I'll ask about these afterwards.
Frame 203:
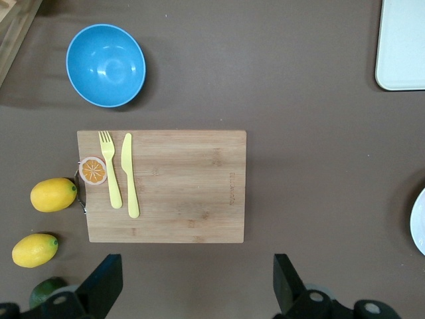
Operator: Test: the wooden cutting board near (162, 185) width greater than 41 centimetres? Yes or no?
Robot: no
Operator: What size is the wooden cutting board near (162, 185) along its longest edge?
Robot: 34.5 centimetres
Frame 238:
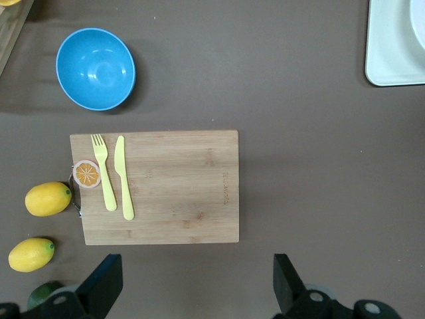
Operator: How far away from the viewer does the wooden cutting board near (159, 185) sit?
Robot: 51.9 centimetres
